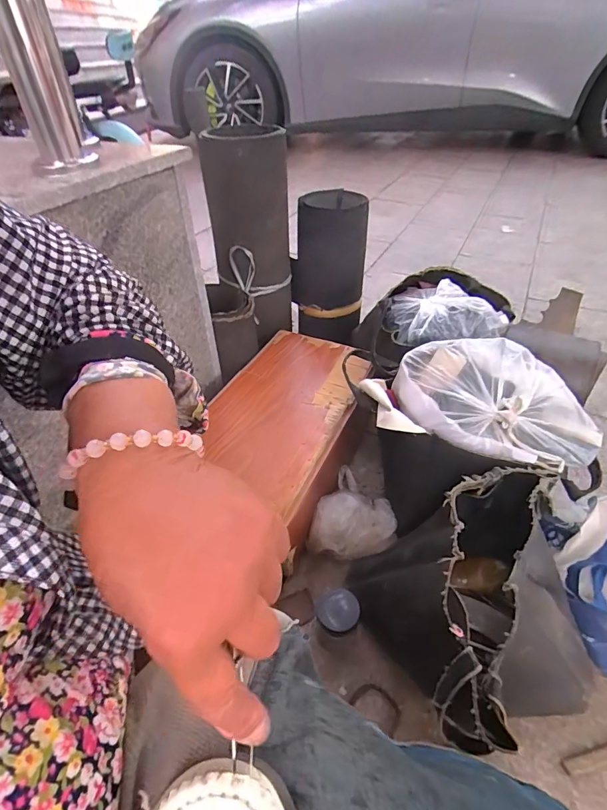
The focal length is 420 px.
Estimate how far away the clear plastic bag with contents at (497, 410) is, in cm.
66.1
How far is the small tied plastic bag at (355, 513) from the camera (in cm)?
75.3
